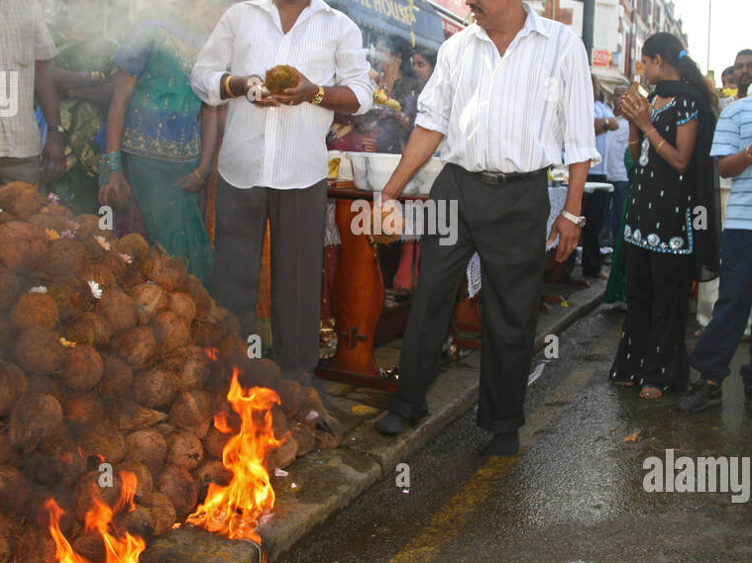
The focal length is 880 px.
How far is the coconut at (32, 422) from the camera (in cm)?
275.2
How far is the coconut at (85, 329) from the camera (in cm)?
306.1
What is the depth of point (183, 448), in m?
3.146
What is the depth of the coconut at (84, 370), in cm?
294.5
